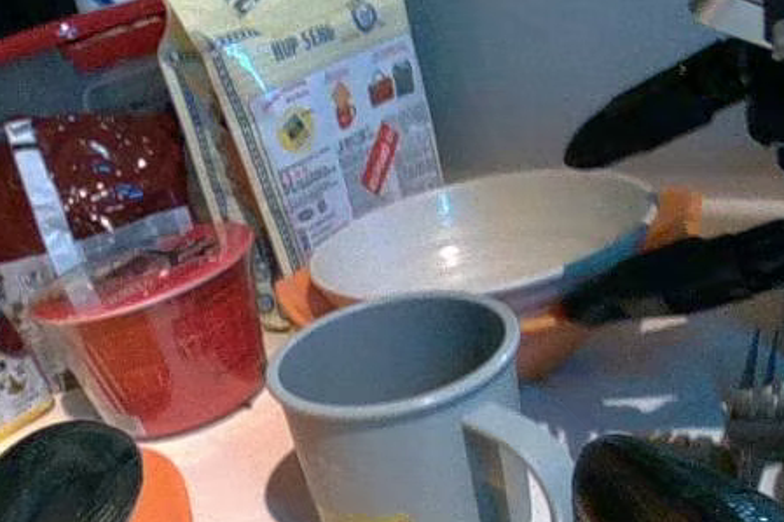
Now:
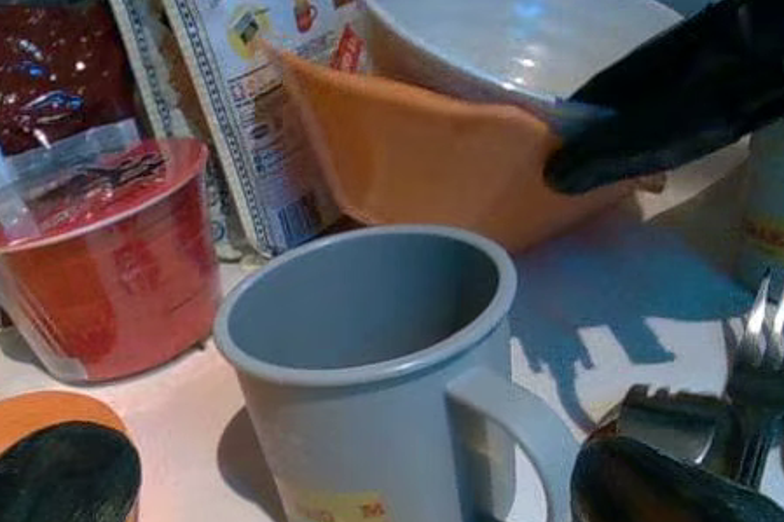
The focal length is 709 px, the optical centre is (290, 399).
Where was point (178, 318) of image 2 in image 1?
[228, 380]
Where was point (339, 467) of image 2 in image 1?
[373, 491]
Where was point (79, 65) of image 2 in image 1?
[141, 162]
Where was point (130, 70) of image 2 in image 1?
[191, 165]
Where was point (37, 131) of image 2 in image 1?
[103, 219]
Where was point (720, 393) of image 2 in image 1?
[718, 440]
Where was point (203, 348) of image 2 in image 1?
[250, 406]
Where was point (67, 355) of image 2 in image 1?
[127, 413]
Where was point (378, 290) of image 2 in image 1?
[405, 346]
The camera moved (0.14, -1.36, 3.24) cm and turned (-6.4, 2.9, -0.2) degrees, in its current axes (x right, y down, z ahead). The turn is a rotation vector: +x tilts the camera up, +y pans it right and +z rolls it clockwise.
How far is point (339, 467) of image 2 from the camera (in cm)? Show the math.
Same point in image 1: (373, 491)
Lens distortion: small
Without the rotation = (373, 491) rotated by (6.4, -2.9, 0.2) degrees = (336, 411)
Parallax in y = 411 − 467 = -56 px
Pixels from centre = 411 − 399 = 12 px
Depth = (focal length × move down − pixels from centre × move ahead) / parallax = (709 × (-1.36) − 12 × 3.24) / (-56) = (-964.24 − 38.88) / (-56) = -1003.12 / (-56) = 17.9 cm
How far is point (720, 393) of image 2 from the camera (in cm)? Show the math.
Same point in image 1: (718, 440)
Lens distortion: small
Without the rotation = (718, 440) rotated by (6.4, -2.9, 0.2) degrees = (670, 362)
Parallax in x = 670 − 720 = -50 px
Pixels from centre = 670 − 290 = 380 px
Depth = (focal length × move right − pixels from centre × move ahead) / parallax = (709 × 0.14 − 380 × 3.24) / (-50) = (99.26 − 1231.2) / (-50) = -1131.94 / (-50) = 22.6 cm
